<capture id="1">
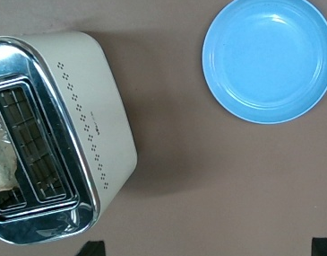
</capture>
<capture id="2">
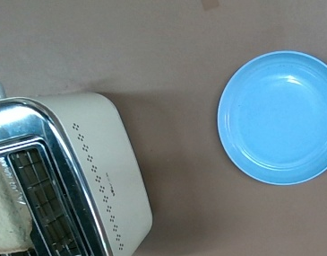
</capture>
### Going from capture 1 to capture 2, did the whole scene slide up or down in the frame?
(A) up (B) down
(B) down

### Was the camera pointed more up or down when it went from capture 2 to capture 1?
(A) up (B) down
(B) down

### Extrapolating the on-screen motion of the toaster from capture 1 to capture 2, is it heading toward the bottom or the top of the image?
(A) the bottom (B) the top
(A) the bottom

